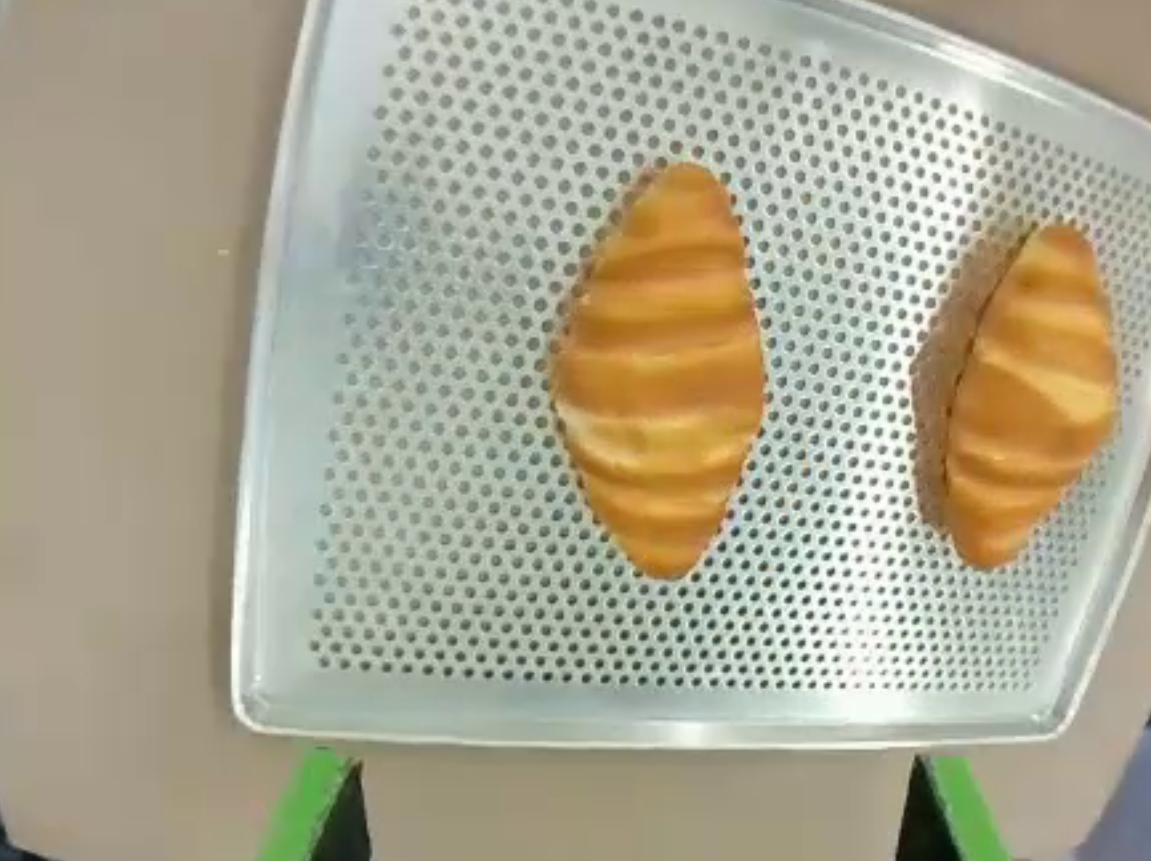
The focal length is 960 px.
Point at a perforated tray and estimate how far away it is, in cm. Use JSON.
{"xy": [506, 62], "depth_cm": 29.6}
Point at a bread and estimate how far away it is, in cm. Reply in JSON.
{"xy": [660, 354], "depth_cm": 30.2}
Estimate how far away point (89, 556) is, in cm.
31.8
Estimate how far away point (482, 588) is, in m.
0.362
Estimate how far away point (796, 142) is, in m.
0.330
